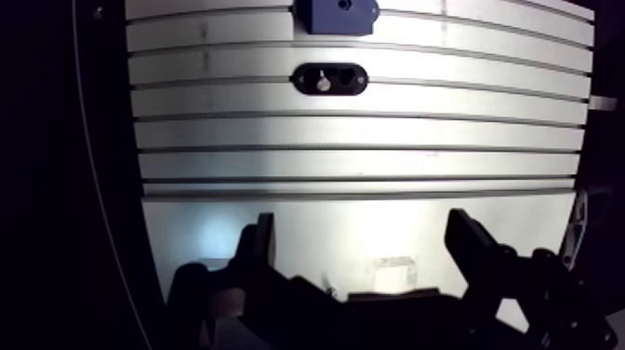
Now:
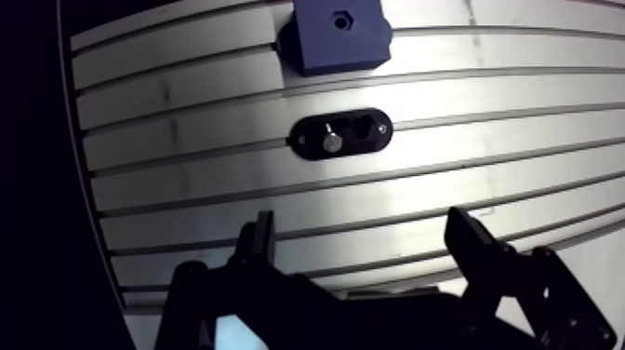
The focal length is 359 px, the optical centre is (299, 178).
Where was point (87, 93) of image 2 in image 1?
[136, 24]
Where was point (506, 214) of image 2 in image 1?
[448, 159]
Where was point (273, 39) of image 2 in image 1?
[291, 3]
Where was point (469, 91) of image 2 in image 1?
[430, 63]
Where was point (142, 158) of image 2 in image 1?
[178, 78]
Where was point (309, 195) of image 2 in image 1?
[300, 120]
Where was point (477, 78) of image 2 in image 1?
[439, 54]
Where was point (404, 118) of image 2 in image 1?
[377, 75]
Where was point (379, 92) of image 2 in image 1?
[362, 53]
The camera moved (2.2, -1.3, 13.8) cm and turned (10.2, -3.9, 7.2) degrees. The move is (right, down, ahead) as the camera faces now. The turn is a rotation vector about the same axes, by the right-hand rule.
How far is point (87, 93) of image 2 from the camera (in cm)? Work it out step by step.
Same point in image 1: (136, 24)
Lens distortion: too large to triangulate
Depth by eye ≈ 36.3 cm
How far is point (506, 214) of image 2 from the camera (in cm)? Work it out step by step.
Same point in image 1: (448, 159)
Lens distortion: too large to triangulate
Depth by eye ≈ 37.5 cm
